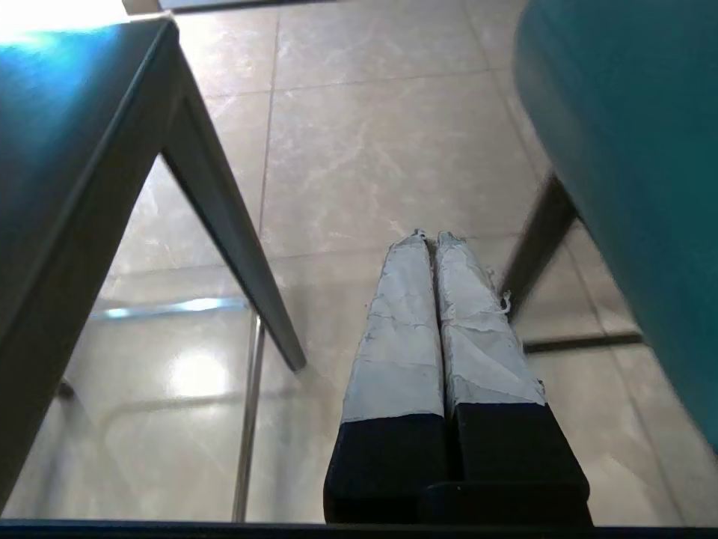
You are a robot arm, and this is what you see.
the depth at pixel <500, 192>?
The depth is 1034mm.
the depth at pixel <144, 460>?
The depth is 716mm.
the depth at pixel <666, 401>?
The depth is 732mm.
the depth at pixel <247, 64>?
The depth is 1386mm.
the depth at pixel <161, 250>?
The depth is 978mm.
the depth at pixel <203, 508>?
The depth is 673mm.
